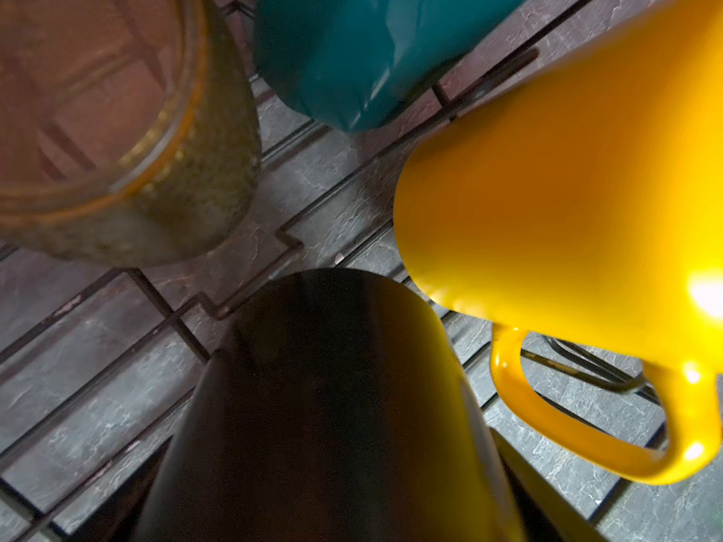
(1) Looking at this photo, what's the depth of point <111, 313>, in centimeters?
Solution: 13.1 centimeters
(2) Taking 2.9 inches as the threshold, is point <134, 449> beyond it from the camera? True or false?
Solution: true
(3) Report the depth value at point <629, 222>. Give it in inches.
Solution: 2.6 inches
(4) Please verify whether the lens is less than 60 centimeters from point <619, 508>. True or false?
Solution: true
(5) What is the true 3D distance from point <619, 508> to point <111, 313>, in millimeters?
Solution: 346 millimeters
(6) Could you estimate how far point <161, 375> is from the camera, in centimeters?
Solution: 14.0 centimeters
